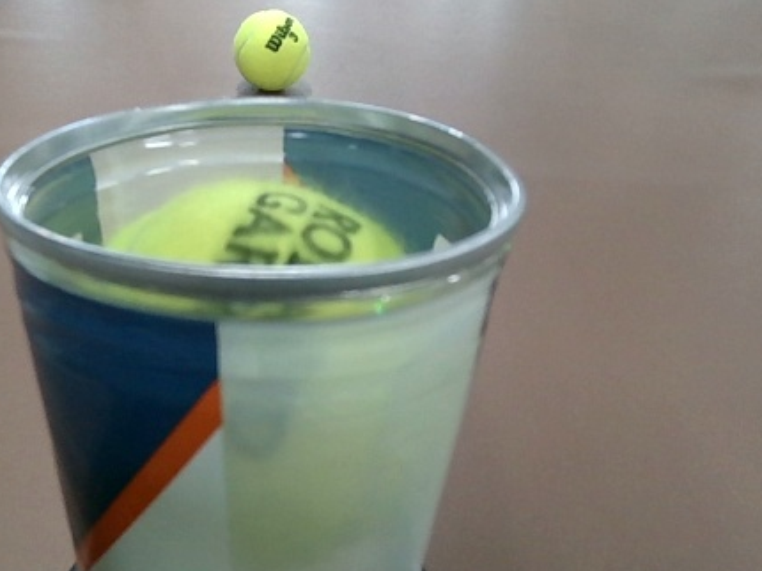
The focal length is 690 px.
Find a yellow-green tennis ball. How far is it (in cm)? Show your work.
Pixel: (270, 43)
Edge pixels: (234, 50), (309, 50)
Apparent size = 309 - 234 = 75 px
Real size ≈ 6.4 cm
Distance = focal length * real size / apparent size = 690 * 6.4 / 75 = 58.9 cm
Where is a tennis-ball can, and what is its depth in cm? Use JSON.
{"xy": [254, 419], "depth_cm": 8.6}
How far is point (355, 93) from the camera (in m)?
0.635
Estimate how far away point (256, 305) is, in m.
0.078
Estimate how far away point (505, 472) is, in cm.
31.4
